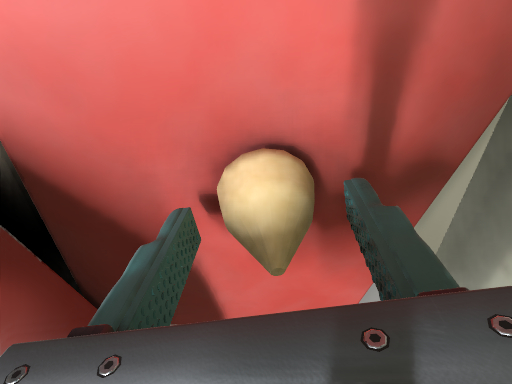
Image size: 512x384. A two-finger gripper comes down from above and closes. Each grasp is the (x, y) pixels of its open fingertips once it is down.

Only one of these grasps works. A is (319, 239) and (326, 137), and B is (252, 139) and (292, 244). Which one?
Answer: B

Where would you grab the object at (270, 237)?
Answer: [[177, 217], [357, 204]]

